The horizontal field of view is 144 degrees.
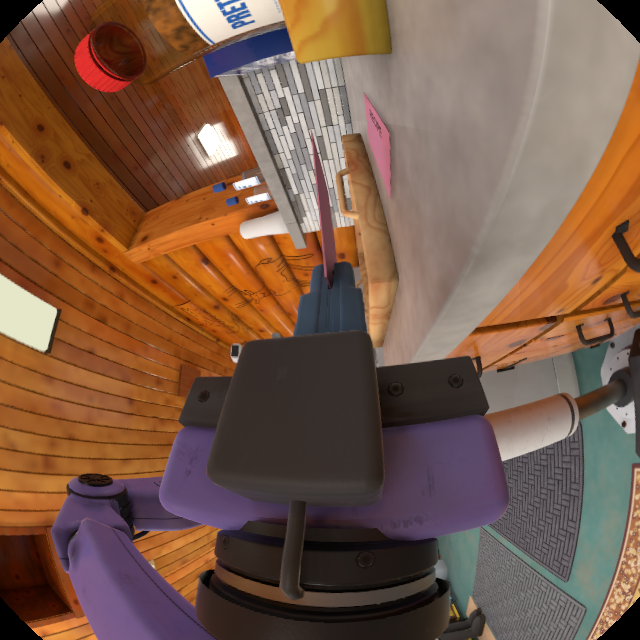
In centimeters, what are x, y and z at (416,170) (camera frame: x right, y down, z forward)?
(6.0, -9.3, 13.2)

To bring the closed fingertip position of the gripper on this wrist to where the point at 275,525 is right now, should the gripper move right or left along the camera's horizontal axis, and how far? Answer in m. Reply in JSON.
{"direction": "left", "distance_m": 0.019}

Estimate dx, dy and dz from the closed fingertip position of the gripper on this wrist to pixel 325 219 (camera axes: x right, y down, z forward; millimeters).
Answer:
(-6, -40, -3)

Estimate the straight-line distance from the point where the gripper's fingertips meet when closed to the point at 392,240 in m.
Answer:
0.159

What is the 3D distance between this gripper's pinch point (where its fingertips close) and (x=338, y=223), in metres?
0.718

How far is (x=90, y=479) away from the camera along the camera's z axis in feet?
0.454

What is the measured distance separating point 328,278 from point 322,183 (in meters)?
0.094

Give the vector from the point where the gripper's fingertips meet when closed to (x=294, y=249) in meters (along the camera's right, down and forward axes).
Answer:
(-0.125, -0.297, 0.968)

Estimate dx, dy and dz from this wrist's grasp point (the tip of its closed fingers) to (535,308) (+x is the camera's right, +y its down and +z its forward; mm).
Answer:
(198, 12, 28)

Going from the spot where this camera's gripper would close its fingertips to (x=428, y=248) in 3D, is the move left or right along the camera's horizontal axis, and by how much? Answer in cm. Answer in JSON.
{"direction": "right", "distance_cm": 5.8}

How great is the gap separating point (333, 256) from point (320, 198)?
0.146 ft

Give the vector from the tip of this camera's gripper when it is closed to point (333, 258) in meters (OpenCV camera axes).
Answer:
(0.000, -0.019, 0.015)

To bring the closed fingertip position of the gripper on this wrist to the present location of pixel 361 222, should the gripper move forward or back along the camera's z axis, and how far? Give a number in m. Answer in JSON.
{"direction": "forward", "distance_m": 0.146}

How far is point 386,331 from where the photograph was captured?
0.498m

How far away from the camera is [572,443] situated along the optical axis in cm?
64.2

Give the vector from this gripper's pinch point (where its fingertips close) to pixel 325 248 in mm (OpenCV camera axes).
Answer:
(-7, -14, -27)

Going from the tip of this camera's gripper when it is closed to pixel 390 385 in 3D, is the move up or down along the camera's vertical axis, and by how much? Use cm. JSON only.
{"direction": "down", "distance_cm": 4.2}

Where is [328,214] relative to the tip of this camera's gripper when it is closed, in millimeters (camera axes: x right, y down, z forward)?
(-3, -57, 27)

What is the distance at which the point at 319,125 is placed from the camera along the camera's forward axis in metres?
0.480
